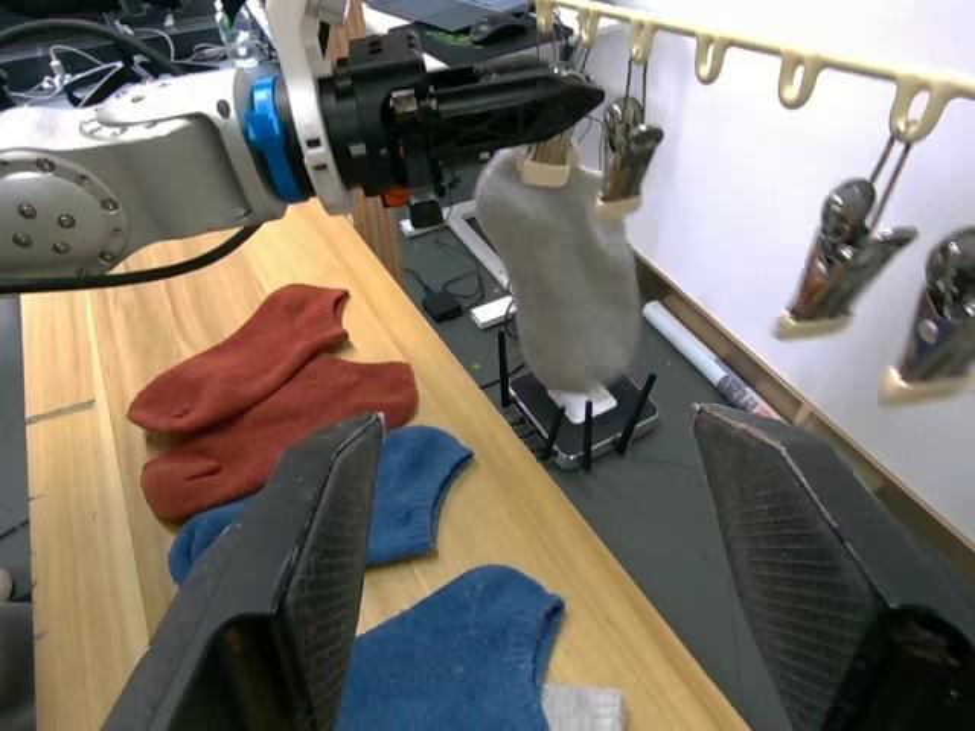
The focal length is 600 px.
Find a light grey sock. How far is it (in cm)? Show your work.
Location: (573, 707)
Edges: (543, 707), (623, 707)
Size in the image = 623 − 543 = 80 px
Physical size ≈ 3.9 cm
Distance from the camera = focal length × physical size / size in the image = 600 × 3.9 / 80 = 29.2 cm
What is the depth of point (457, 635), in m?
0.311
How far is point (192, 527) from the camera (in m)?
0.347
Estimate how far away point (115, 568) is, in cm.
35.7
